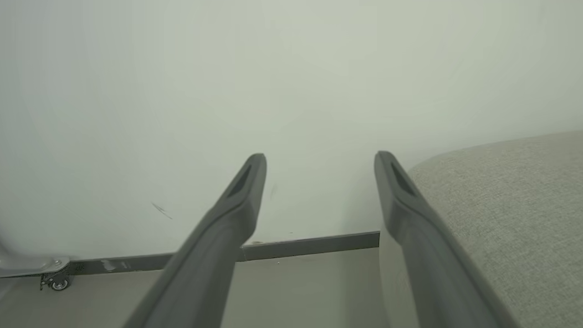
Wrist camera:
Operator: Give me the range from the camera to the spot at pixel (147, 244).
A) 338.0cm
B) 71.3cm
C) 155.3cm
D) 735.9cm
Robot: B
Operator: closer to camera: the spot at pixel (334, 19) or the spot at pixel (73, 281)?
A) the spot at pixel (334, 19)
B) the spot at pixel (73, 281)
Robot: A
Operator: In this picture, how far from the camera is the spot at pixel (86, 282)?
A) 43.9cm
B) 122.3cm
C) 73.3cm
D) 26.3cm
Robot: C
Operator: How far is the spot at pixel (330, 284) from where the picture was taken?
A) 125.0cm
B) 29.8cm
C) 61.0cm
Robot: C
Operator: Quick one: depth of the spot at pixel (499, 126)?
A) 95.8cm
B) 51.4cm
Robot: B
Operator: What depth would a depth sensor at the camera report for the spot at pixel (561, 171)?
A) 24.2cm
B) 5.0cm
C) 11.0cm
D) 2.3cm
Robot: A
